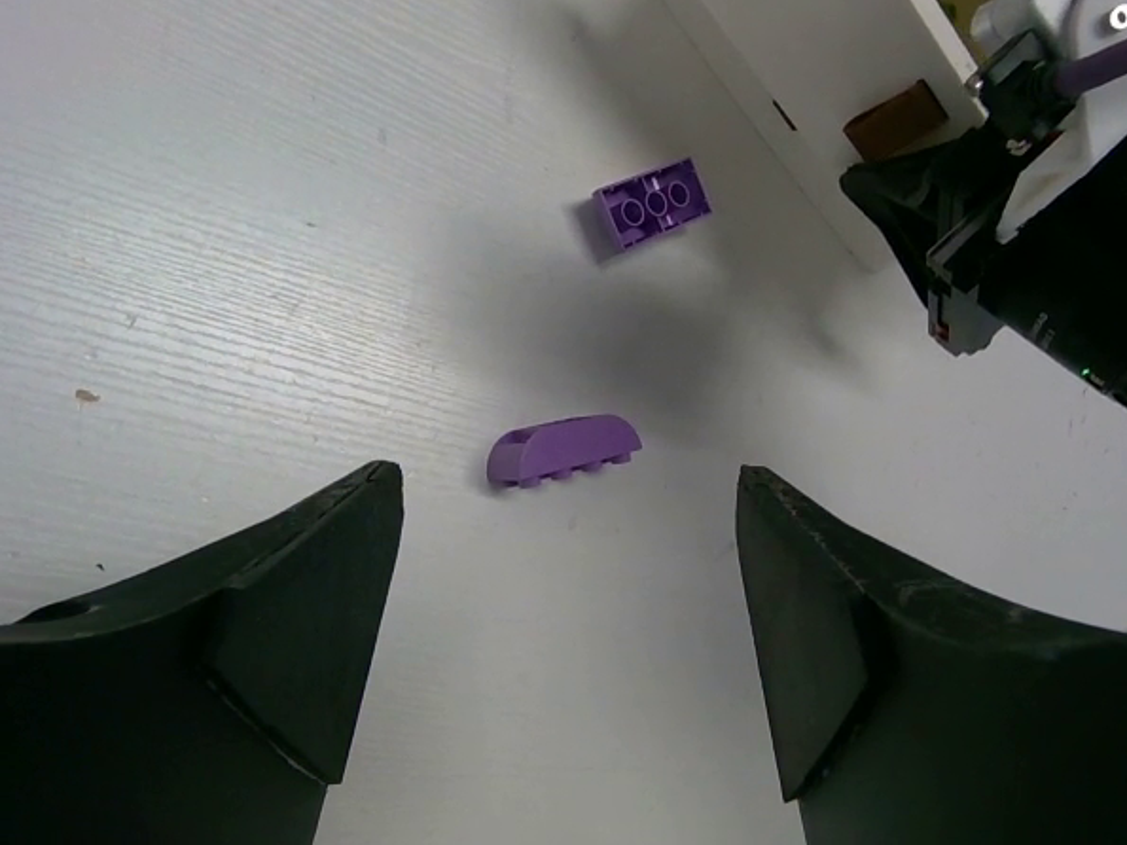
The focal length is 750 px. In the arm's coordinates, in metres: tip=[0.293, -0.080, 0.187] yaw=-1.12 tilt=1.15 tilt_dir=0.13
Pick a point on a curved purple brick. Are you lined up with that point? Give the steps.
Curved purple brick: pixel (554, 448)
Where the gripper would land if lowered vertically: (328, 497)
Offset right in the picture ~ 0.082 m
Offset up in the picture ~ 0.021 m
Picture right, in the arm's axes = (cos(yaw), sin(yaw)) = (cos(-1.12), sin(-1.12)) = (0.436, -0.900)
Picture up, in the arm's axes = (-sin(yaw), cos(yaw)) = (0.900, 0.436)
Move = offset right * picture right + offset up * picture up = 0.082 * (0.436, -0.900) + 0.021 * (0.900, 0.436) = (0.055, -0.065) m
New position = tip + move = (0.293, -0.080) + (0.055, -0.065) = (0.348, -0.145) m
Length of the move = sqrt(0.055**2 + (-0.065)**2) = 0.085 m
Lined up (within 0.02 m)? 0.085 >= 0.02, so no
